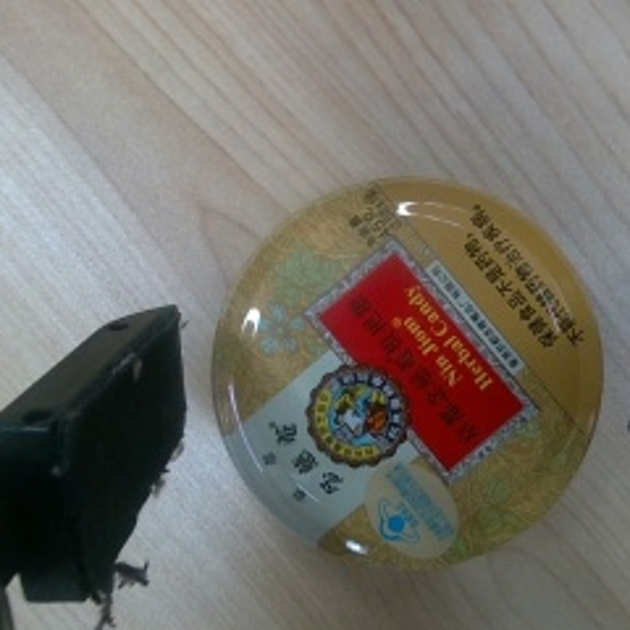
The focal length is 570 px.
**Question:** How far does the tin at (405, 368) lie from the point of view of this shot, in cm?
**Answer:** I'd say 10.1 cm.

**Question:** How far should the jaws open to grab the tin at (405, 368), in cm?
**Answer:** I'd estimate 6.9 cm.

